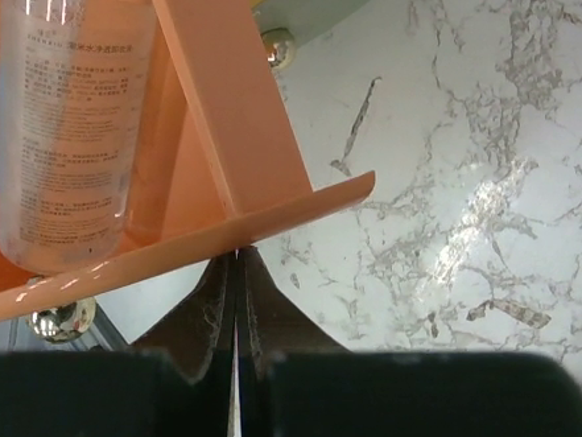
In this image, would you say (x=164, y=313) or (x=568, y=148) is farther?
(x=164, y=313)

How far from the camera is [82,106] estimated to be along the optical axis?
0.143 metres

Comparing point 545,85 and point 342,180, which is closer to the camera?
point 545,85

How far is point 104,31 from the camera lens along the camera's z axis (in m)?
0.134

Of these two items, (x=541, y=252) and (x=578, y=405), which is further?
(x=541, y=252)

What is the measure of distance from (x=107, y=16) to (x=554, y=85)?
0.203 metres

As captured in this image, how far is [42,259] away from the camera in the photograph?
0.547 ft

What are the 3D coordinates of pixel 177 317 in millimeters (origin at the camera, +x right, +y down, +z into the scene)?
(-21, 18, 93)

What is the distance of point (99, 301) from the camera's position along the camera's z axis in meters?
0.573

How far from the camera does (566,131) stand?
244mm

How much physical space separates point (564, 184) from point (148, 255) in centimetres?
21.1

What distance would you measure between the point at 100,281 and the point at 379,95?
0.226 m

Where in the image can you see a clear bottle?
(74, 131)

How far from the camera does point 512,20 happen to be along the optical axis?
248 millimetres

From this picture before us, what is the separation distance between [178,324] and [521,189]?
0.718ft

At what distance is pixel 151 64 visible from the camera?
155 mm

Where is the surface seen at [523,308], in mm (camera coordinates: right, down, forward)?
(116, 45, 273)

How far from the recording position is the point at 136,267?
0.111m
